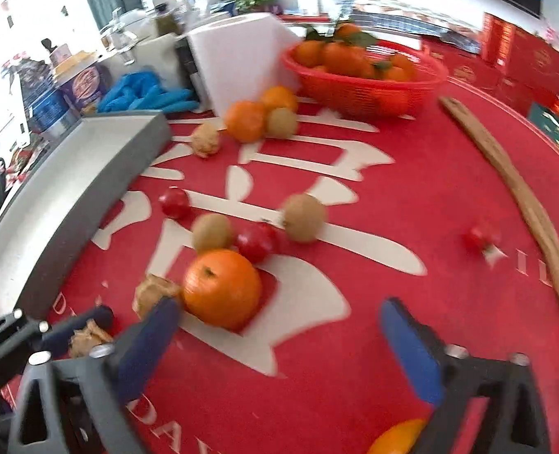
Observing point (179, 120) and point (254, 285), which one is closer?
point (254, 285)

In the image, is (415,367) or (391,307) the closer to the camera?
(415,367)

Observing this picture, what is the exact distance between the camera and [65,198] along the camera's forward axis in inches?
7.62

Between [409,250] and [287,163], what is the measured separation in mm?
101

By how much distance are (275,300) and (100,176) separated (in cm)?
16.9

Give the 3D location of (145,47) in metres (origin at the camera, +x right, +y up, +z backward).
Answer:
(-0.160, 0.214, -0.215)

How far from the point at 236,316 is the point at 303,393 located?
4.6cm

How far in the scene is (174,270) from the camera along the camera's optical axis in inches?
5.37

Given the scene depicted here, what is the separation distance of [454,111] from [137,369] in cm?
30.3

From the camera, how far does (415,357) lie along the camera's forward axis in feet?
0.238

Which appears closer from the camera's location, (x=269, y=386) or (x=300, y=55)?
(x=269, y=386)

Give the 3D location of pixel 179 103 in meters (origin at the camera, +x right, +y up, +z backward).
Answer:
(-0.112, 0.138, -0.244)

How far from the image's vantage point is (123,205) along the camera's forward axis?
177 mm

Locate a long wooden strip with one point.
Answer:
[539, 225]

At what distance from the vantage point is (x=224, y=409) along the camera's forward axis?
91 millimetres

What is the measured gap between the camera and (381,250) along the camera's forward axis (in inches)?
5.01

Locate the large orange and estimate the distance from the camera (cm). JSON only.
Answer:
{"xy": [222, 288], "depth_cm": 9.9}

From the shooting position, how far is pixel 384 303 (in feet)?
0.323

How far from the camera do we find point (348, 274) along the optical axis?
123mm
